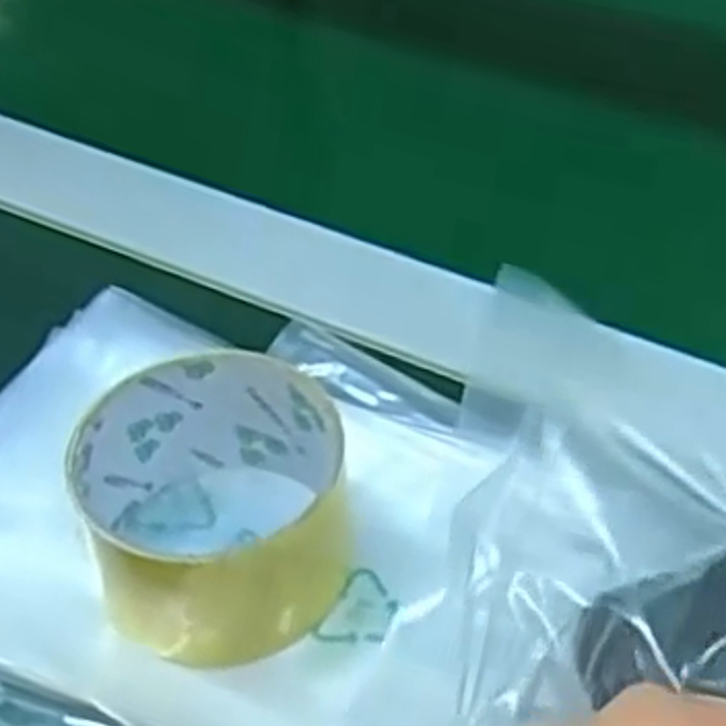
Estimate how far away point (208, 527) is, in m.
0.370
